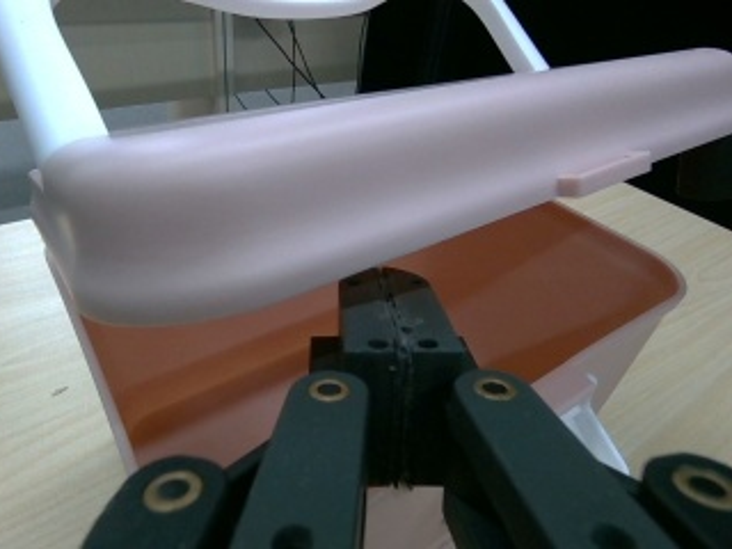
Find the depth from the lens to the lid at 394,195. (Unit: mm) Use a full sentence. Along the camera's viewing axis, the lid at 394,195 is 96mm out.
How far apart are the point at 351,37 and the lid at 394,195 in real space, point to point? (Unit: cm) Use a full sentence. The point at 351,37 and the lid at 394,195 sit about 177.6cm from each other.
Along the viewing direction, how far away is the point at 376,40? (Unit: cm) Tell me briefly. The point at 376,40 lies at roughly 137.5cm from the camera.
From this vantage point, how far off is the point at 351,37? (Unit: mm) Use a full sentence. Looking through the camera, the point at 351,37 is about 1685mm away.
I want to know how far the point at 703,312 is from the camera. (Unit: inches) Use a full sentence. In this image, the depth of the point at 703,312 is roughly 16.1in.
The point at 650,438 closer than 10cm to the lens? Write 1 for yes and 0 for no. 0
